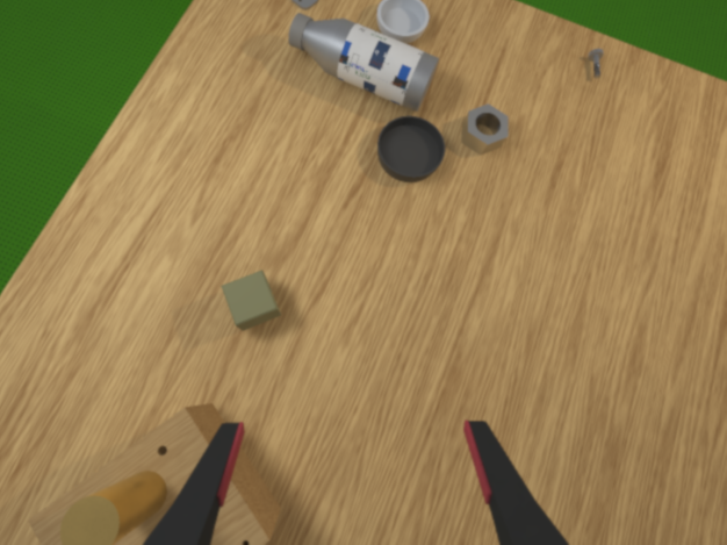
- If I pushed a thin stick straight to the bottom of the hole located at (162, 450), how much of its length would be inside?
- 6 millimetres.
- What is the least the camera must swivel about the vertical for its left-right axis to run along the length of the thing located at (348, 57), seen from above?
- 24 degrees.
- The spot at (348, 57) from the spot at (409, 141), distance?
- 93 millimetres.
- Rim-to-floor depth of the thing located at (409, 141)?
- 12 millimetres.
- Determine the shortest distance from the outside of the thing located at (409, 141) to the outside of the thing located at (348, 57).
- 6 millimetres.
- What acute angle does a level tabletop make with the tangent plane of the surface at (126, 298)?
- 0 degrees.
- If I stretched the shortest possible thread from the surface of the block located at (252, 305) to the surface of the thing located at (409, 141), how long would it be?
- 148 millimetres.
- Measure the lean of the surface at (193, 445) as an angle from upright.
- 90 degrees.
